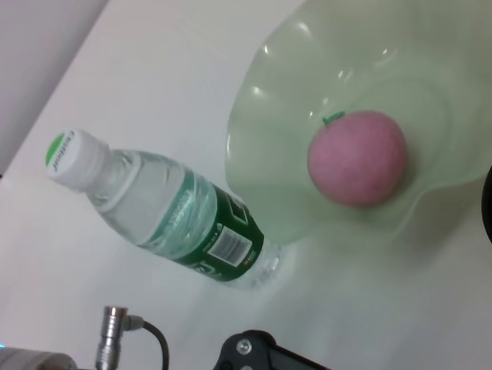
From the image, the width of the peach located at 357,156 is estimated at 0.065 m.
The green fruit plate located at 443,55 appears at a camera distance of 0.408 m.
